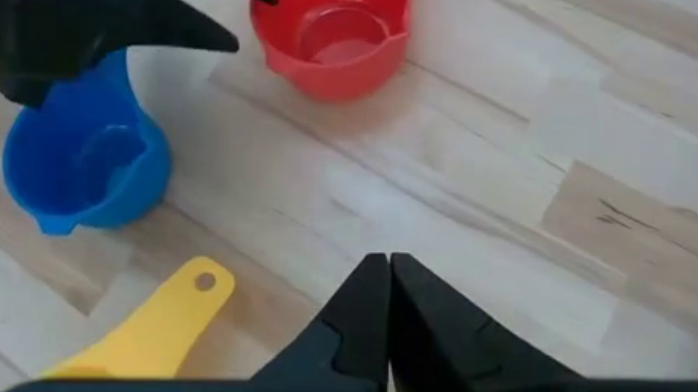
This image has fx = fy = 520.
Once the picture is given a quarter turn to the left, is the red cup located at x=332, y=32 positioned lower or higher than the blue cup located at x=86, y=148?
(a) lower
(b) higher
b

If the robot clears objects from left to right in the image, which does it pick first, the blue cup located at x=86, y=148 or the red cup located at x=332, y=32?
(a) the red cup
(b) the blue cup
b

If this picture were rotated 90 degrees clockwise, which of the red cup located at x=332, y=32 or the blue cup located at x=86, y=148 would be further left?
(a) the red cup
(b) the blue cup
b

